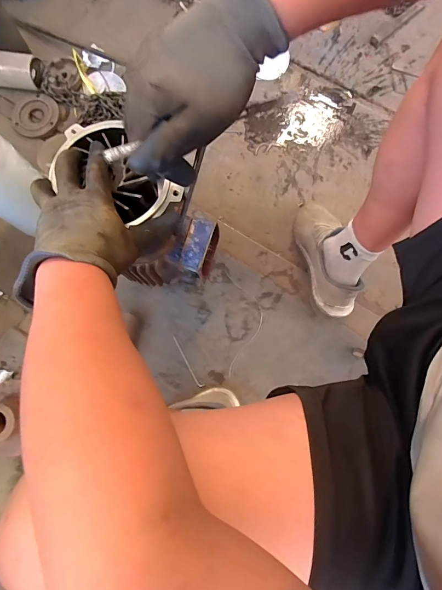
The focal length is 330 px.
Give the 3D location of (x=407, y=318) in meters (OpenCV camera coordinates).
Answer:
(0.226, 0.028, 0.403)

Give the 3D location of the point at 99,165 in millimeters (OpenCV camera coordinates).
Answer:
(-140, -150, 385)

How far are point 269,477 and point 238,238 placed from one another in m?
0.652

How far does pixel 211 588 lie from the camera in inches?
5.09

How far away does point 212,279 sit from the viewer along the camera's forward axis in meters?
0.837

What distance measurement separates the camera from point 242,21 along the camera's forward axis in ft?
0.741

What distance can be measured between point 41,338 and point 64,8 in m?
1.306

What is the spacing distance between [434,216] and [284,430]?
38.9cm

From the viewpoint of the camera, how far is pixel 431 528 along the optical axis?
226 mm

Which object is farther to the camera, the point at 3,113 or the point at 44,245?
the point at 3,113

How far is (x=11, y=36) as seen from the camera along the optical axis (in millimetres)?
958

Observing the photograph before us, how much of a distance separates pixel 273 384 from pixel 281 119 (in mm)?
734

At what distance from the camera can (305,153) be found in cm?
92.4

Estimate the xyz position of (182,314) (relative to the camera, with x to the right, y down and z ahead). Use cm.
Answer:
(-9.4, 4.7, 81.8)

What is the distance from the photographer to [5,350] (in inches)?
31.77

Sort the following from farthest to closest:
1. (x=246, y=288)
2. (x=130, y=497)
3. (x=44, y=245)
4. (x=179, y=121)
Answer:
(x=246, y=288), (x=44, y=245), (x=179, y=121), (x=130, y=497)

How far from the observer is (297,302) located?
824 mm

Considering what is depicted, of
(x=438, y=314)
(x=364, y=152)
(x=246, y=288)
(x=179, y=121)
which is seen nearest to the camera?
(x=179, y=121)

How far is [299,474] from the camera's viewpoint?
290 millimetres

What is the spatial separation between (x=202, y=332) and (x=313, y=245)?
0.331 metres

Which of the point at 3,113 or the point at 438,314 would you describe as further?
the point at 3,113

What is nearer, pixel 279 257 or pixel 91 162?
pixel 91 162

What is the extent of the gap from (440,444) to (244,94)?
0.313 metres
